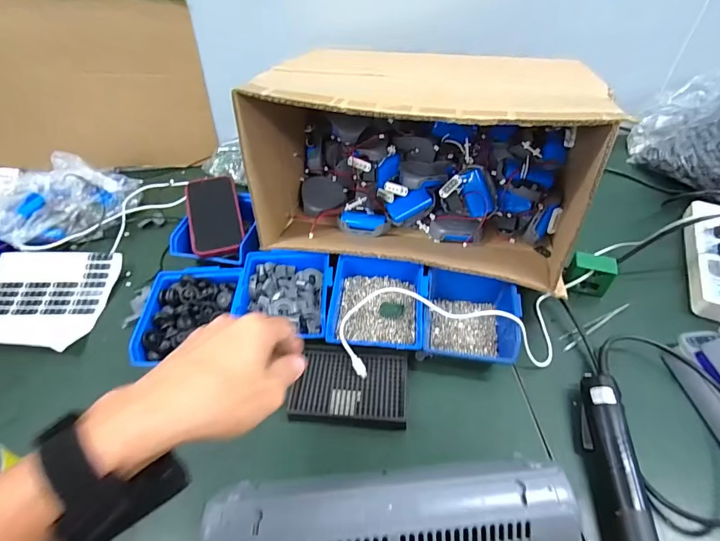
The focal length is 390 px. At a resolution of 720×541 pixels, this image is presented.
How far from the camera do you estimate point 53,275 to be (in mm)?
667

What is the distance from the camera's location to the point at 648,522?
1.173ft

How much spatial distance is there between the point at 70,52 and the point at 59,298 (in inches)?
17.42

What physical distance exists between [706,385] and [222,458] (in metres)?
0.550

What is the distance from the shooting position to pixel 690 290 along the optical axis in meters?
0.566

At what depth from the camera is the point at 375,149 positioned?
617 mm

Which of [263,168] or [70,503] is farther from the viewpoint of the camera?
[263,168]

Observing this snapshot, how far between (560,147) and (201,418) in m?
0.567

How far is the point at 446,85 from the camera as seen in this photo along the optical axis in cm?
51.5

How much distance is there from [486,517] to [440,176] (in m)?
0.442

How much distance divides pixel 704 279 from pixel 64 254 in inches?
39.62

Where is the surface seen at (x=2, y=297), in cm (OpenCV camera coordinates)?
(-54.7, 4.2, 60.3)

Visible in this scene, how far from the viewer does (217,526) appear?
0.321m

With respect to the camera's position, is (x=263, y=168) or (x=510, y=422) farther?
(x=263, y=168)

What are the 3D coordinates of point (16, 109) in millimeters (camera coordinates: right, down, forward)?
(-637, -299, 730)

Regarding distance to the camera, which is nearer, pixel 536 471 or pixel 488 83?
pixel 536 471

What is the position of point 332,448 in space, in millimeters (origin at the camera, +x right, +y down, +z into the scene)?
(-31, 200, 444)

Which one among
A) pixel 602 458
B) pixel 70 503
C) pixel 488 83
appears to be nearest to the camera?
pixel 70 503

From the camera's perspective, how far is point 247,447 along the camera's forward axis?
429mm

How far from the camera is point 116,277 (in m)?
0.616

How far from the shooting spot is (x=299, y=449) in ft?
1.445

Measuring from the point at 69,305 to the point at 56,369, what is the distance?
0.378 ft

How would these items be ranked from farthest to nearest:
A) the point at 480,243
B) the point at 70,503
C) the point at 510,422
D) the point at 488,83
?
the point at 480,243 > the point at 488,83 > the point at 510,422 > the point at 70,503
